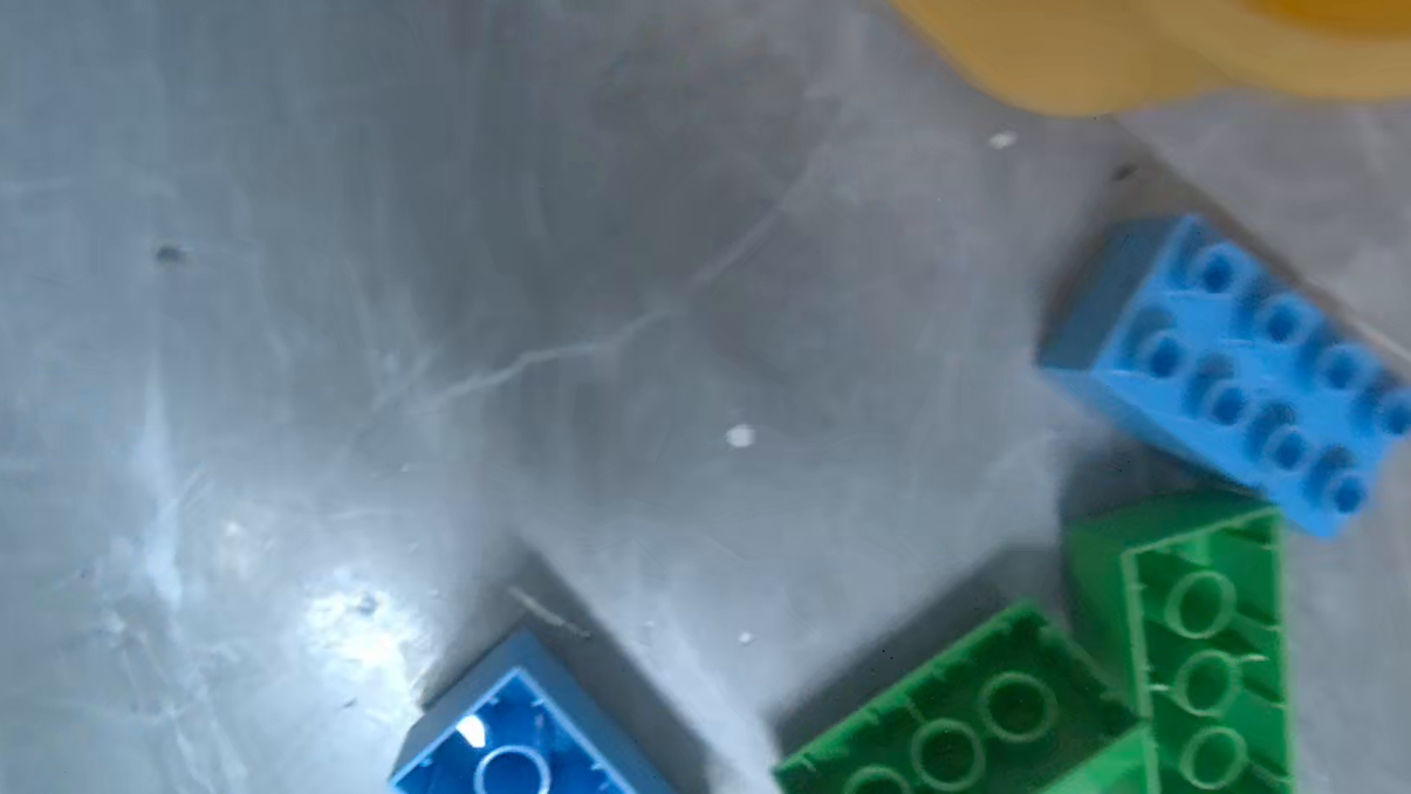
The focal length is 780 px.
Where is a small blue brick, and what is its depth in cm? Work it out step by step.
Pixel: (1196, 350)
Edge pixels: (1095, 280), (1381, 460)
Apparent span = sqrt((1381 - 1095)^2 + (460 - 280)^2) = 338 px
Actual span: about 6.6 cm
Depth = focal length * actual span / apparent span = 780 * 6.6 / 338 = 15.2 cm
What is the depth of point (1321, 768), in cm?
18.9
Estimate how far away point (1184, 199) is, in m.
0.159
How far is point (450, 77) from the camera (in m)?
0.140
